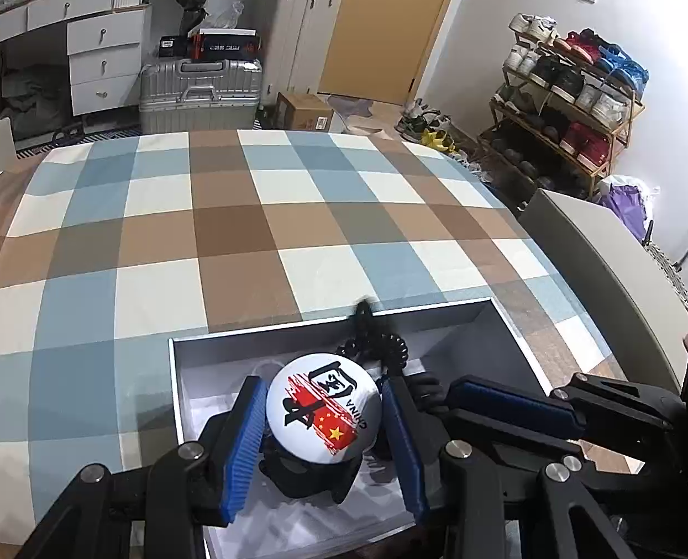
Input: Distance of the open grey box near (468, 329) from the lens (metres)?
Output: It's 0.215 m away.
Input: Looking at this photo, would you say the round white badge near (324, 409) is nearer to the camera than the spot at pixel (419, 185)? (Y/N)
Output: Y
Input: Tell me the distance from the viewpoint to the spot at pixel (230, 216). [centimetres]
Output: Looks like 28.6 cm.
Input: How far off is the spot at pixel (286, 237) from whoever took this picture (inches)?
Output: Somewhere near 11.2 in.
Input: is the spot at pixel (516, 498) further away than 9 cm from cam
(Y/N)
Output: N
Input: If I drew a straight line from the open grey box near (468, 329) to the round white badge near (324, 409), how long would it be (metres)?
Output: It comes to 0.136 m.
